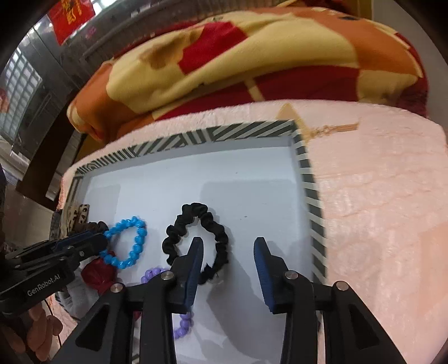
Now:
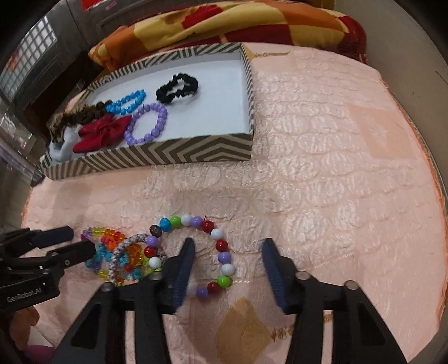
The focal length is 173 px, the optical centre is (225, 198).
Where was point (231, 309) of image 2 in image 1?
out of view
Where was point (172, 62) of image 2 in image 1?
[176, 151]
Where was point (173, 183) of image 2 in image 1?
out of view
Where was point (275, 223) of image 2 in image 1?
out of view
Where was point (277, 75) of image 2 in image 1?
[349, 193]
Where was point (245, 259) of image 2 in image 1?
out of view
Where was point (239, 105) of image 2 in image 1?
hidden
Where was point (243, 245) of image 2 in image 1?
out of view
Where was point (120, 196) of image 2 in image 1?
out of view
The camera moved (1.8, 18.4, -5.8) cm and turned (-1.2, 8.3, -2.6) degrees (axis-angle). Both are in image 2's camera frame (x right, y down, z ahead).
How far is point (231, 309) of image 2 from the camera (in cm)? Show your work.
Same point in image 1: out of view, so can't triangulate
Depth ≈ 10.8 cm
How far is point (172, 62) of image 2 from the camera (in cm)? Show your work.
Same point in image 1: (176, 151)
Lens distortion: too large to triangulate
Depth ≈ 22.8 cm
